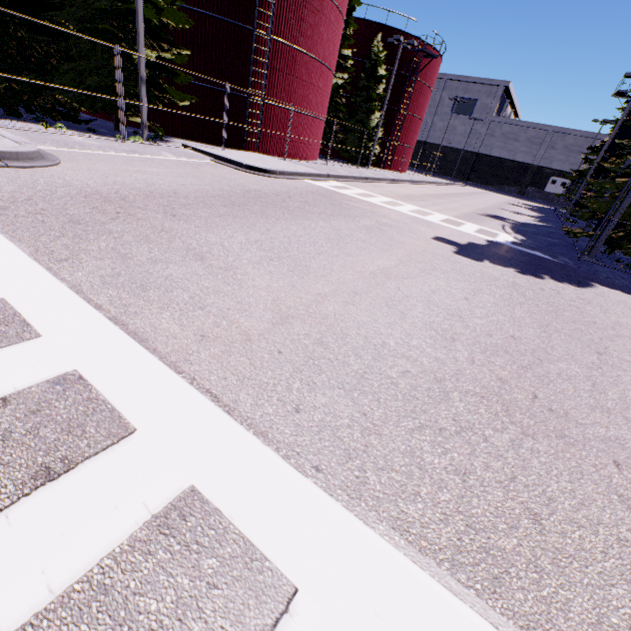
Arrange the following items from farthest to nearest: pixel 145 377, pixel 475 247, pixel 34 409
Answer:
pixel 475 247
pixel 145 377
pixel 34 409

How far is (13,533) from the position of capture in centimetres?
156

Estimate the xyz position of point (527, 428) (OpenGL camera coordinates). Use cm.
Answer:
(201, -108, -304)

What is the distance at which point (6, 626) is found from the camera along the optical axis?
4.27 ft

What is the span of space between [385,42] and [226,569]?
41.5 meters

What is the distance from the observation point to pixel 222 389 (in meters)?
2.66

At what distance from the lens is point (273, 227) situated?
7.18m

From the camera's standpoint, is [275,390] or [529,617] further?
[275,390]

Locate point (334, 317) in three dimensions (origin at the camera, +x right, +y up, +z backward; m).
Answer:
(0.25, -0.03, -4.13)

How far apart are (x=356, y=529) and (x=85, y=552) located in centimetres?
142

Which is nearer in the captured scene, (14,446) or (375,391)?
(14,446)

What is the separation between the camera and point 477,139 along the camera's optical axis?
57469 mm

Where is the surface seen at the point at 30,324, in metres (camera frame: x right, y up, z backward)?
(-2.54, -0.09, -2.84)

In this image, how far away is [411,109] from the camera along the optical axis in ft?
118

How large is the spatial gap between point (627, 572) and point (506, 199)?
46.8 metres

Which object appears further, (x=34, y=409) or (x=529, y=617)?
(x=34, y=409)

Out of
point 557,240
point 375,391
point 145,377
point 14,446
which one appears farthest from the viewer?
point 557,240

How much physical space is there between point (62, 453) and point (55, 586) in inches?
28.8

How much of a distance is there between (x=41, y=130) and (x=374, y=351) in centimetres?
1460

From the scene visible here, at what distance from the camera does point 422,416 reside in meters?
2.88

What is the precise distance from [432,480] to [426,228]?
1017 cm

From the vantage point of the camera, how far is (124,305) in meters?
3.40

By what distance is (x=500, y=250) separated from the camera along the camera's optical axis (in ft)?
34.2
